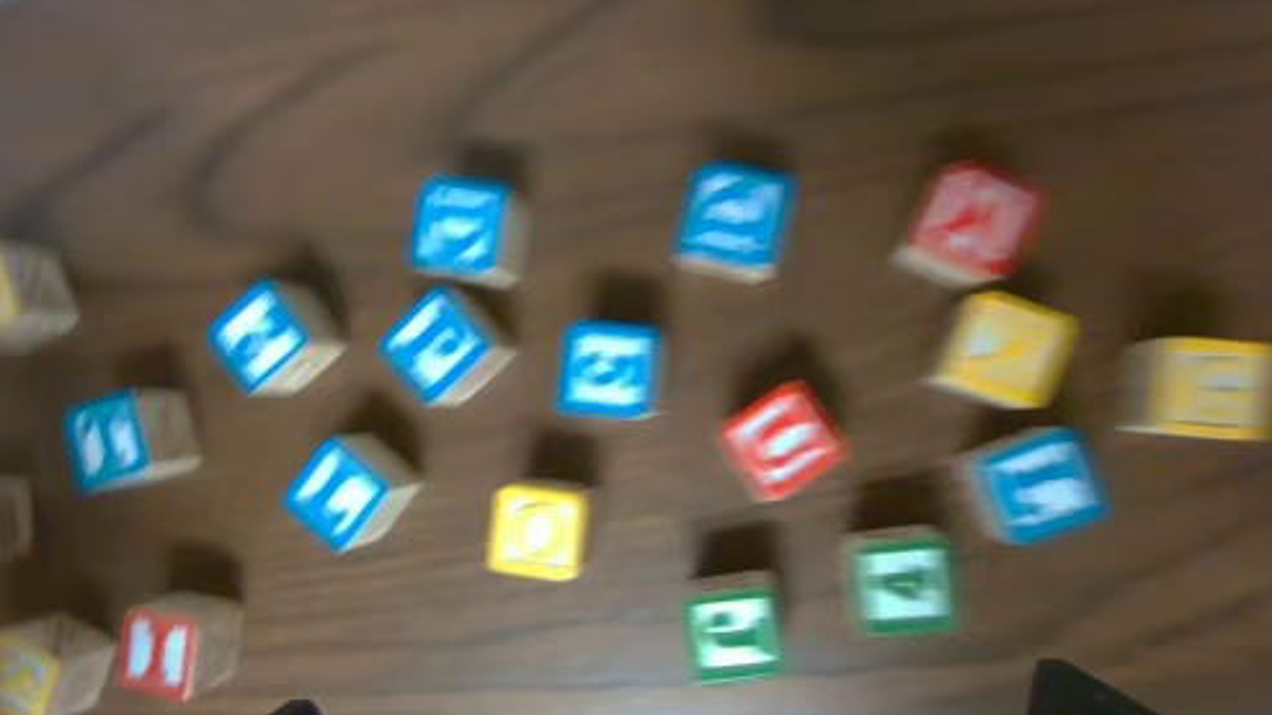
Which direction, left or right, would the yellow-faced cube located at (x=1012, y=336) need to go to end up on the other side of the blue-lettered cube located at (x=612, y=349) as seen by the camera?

left

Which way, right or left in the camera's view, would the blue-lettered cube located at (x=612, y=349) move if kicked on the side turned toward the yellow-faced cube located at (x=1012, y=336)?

left

